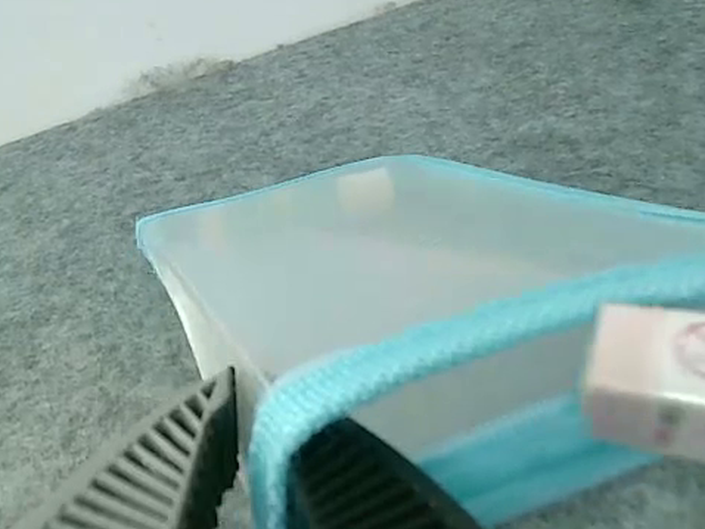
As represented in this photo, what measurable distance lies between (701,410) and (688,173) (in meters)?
0.18

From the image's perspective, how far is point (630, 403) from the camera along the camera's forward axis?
0.10 metres

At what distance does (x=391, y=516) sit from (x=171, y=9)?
32.9cm

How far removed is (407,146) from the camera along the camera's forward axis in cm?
28.7

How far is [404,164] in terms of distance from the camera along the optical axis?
278 millimetres

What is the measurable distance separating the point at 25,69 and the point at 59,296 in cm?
14.8

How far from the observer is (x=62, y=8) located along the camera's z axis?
0.33 m

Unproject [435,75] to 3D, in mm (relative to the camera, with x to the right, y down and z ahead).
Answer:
(39, -89, 318)

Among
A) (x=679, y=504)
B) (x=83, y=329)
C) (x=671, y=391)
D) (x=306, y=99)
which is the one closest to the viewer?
(x=671, y=391)

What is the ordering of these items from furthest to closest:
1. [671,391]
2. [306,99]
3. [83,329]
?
1. [306,99]
2. [83,329]
3. [671,391]

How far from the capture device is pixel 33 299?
0.867 ft

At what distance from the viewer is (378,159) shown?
28.4cm

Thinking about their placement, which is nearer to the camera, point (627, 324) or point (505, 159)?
point (627, 324)

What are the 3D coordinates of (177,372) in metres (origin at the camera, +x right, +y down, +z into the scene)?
(-0.061, 0.037, 0.227)

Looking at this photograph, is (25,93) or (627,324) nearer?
(627,324)

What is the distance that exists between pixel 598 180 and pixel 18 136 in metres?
0.29

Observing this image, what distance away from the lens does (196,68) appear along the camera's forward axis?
0.37 m

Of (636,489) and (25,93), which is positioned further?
(25,93)

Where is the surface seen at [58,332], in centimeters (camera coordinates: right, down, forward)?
(-11.3, 2.6, 25.0)

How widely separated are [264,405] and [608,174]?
0.20m

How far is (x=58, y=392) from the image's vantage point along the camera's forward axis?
9.05 inches

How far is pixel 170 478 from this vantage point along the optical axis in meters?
0.09
